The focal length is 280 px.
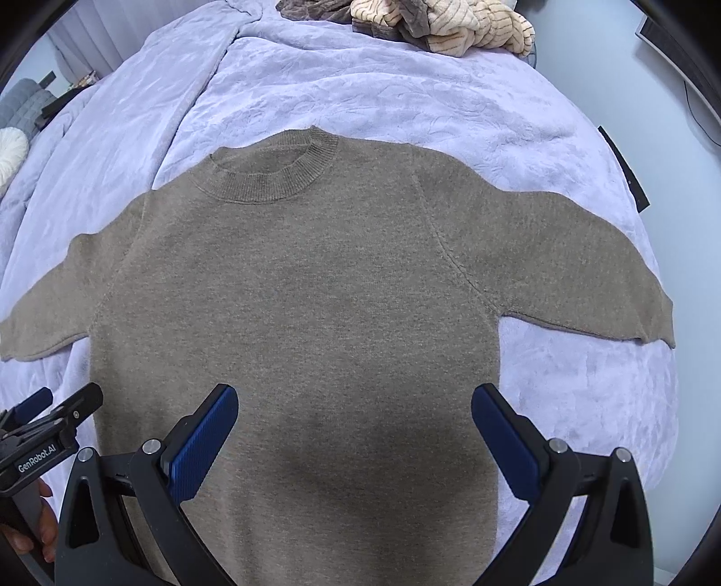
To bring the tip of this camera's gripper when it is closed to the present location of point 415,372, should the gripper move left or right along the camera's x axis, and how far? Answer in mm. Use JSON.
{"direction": "right", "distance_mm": 47}

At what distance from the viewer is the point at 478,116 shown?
26.3 cm

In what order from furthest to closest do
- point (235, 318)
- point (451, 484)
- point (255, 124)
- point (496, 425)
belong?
point (255, 124) → point (235, 318) → point (451, 484) → point (496, 425)

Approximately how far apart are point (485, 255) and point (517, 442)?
0.197 meters

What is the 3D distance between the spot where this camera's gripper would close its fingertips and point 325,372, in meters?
0.087

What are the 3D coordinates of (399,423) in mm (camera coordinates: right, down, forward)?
(35, 88, 199)

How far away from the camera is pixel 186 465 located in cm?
6.4

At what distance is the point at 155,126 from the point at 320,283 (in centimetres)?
42.1

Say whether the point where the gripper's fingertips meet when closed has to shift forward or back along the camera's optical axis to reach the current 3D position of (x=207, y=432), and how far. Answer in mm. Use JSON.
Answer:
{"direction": "back", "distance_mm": 47}

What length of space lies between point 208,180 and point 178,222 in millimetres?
56

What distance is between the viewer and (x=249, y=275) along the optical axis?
9.33 inches

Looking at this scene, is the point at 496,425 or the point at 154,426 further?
the point at 154,426

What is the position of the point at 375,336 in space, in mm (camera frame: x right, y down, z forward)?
(17, 23, 220)

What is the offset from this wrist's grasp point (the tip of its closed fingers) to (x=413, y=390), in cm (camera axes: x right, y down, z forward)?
(4.5, 2.7, 7.7)

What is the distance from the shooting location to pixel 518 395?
20.1 cm

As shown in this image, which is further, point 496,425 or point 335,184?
point 335,184

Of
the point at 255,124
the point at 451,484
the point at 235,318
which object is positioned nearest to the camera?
the point at 451,484

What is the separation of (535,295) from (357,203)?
19.0cm

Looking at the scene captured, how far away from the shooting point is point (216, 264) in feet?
0.784

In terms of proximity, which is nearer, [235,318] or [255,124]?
[235,318]

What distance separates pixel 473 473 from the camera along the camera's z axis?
18.1cm

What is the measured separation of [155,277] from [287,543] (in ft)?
0.925

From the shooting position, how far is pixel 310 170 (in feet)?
0.852

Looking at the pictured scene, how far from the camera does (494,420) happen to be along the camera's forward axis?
88 mm

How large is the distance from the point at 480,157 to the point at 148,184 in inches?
16.54

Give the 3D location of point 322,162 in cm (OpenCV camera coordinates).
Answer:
(-3.2, -15.3, 26.0)

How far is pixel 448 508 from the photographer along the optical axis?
0.172 metres
